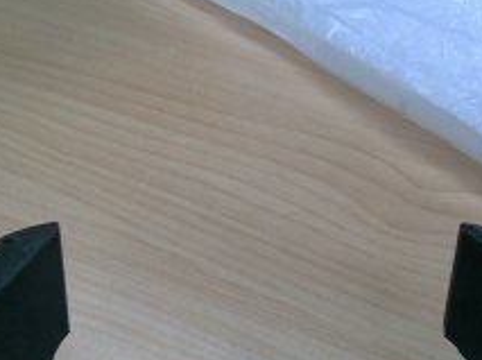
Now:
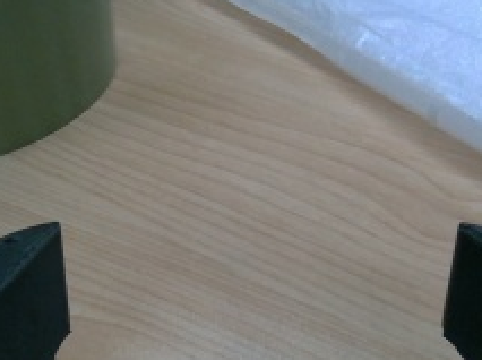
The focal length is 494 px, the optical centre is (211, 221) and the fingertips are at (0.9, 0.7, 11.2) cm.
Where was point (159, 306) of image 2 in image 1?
[124, 305]
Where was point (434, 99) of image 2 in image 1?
[403, 90]
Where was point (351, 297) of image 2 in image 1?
[319, 291]
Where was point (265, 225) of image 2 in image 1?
[234, 220]
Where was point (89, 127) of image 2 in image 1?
[57, 125]
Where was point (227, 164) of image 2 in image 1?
[197, 159]
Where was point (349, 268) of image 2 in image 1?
[317, 262]
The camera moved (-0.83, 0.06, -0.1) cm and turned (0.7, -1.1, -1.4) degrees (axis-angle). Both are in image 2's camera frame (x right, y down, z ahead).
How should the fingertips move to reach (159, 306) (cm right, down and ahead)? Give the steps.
In image 1: (124, 305)
Lens distortion: small
Without the rotation = (124, 305) rotated by (-0.7, 1.1, 1.4) degrees = (131, 309)
Parallax in x = 131 − 159 = -28 px
Pixels from centre = 131 − 211 = -80 px
Depth = (focal length × move right − pixels from centre × move ahead) ÷ parallax = (494 × (-0.83) − (-80) × (-0.1)) ÷ (-28) = (-410.02 − 8) ÷ (-28) = -418.02 ÷ (-28) = 14.9 cm
Right of the camera = (x − centre x) × depth ÷ focal length = (159 − 211) × 14.9 ÷ 494 = -1.6 cm
Down from the camera = (y − centre y) × depth ÷ focal length = (306 − 221) × 14.9 ÷ 494 = 2.6 cm
From the fingertips = (right, down, depth) − fingertips = (-1.6, 2.6, 14.9) − (0.9, 0.7, 11.2) = (-2.5, 1.9, 3.7) cm
Between the fingers? no
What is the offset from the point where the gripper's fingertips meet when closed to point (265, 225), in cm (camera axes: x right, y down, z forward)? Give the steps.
In image 1: (234, 220)
Lens distortion: small
Without the rotation = (234, 220) rotated by (-0.7, 1.1, 1.4) degrees = (243, 227)
Parallax in x = 243 − 265 = -22 px
Pixels from centre = 243 − 211 = 32 px
Depth = (focal length × move right − pixels from centre × move ahead) ÷ parallax = (494 × (-0.83) − 32 × (-0.1)) ÷ (-22) = (-410.02 − (-3.2)) ÷ (-22) = -406.82 ÷ (-22) = 18.5 cm
Right of the camera = (x − centre x) × depth ÷ focal length = (265 − 211) × 18.5 ÷ 494 = 2.0 cm
Down from the camera = (y − centre y) × depth ÷ focal length = (225 − 221) × 18.5 ÷ 494 = 0.1 cm
From the fingertips = (right, down, depth) − fingertips = (2.0, 0.1, 18.5) − (0.9, 0.7, 11.2) = (1.1, -0.6, 7.3) cm
Between the fingers? no
